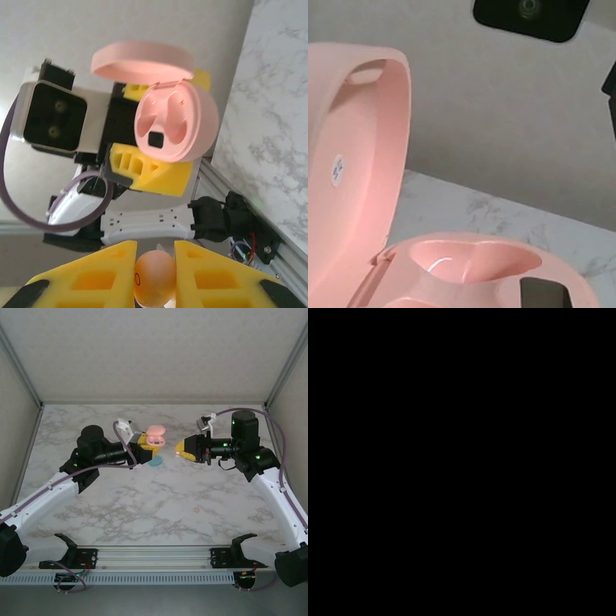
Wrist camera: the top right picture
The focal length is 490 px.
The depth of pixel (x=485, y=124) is 0.758 m.
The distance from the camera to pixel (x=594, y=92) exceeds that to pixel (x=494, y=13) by 0.494 m.
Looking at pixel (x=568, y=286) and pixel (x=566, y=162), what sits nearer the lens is pixel (x=568, y=286).
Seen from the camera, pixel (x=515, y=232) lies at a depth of 0.652 m.
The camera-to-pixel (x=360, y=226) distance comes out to 0.094 m.
